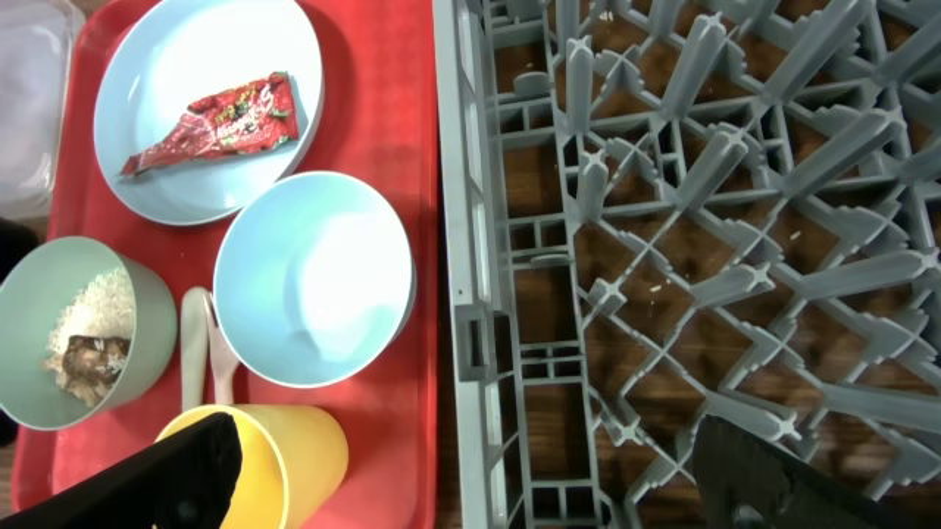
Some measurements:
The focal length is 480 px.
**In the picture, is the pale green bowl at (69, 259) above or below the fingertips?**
above

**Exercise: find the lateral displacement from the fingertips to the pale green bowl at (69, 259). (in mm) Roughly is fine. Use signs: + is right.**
-267

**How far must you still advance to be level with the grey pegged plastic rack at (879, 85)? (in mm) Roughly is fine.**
188

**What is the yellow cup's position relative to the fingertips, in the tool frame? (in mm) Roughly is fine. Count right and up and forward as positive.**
[-81, -104, +94]

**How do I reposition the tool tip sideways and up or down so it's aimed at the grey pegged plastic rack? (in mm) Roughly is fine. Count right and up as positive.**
[+211, +53]

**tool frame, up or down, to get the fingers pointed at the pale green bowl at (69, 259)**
down

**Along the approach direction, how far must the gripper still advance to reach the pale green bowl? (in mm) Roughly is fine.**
215

